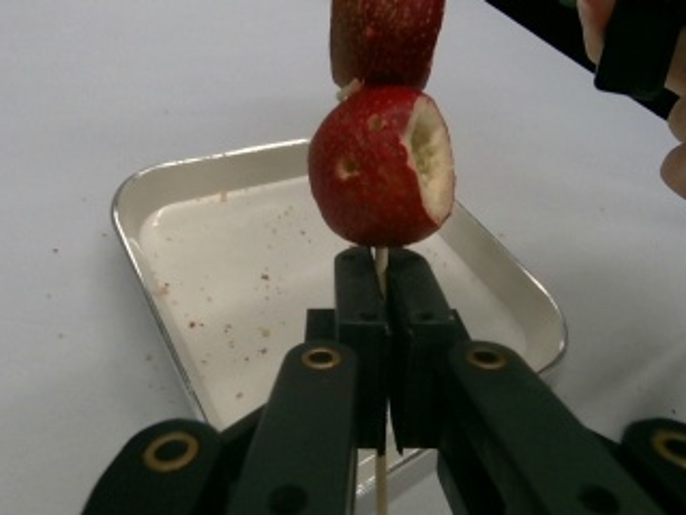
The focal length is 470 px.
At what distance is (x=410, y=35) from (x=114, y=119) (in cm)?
21.0

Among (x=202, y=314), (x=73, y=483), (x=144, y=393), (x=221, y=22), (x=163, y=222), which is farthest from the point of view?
(x=221, y=22)

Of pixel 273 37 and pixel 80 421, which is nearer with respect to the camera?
pixel 80 421

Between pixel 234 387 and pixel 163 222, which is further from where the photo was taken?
pixel 163 222

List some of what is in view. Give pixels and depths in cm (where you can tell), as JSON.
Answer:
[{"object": "thin wooden skewer", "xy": [382, 262]}, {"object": "metal tray", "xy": [198, 174], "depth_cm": 20.6}, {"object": "steel tray", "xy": [198, 282], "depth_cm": 18.0}, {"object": "cored red fruit", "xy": [382, 164], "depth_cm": 7.3}]

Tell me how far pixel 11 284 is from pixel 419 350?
158mm

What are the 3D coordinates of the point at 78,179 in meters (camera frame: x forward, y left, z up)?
(0.203, 0.119, 0.035)

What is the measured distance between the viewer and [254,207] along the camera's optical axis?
216 millimetres

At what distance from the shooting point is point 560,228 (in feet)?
0.90

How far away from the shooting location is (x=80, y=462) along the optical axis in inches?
5.14

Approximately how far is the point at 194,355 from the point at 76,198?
95 mm

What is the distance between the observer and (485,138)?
326mm

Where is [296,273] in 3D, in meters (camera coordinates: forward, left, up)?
(0.195, 0.019, -0.007)

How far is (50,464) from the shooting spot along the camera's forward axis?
128 mm

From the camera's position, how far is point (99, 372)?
0.490 ft

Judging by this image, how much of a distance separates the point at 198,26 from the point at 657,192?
34.9 cm

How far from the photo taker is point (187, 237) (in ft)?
0.63

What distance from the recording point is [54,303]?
0.529 ft
